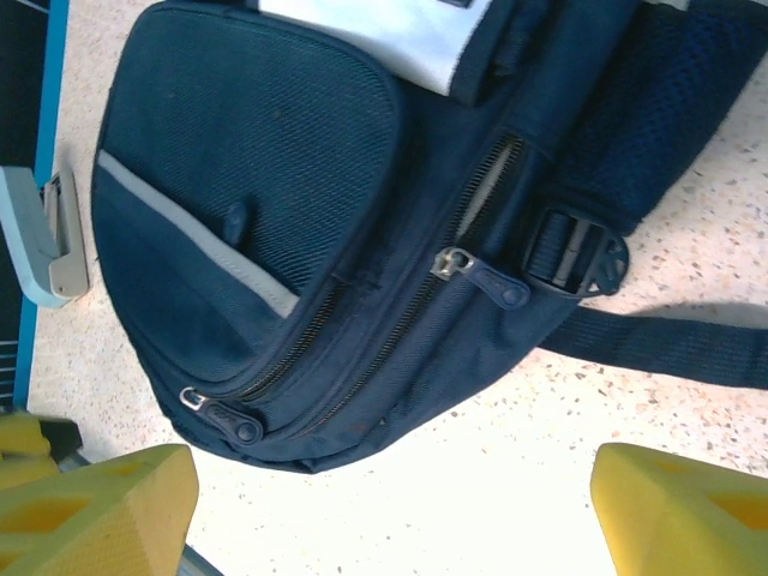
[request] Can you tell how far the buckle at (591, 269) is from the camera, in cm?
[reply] 16.9
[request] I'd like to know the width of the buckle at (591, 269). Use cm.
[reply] 3.8
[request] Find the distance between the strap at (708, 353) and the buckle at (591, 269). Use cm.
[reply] 6.7
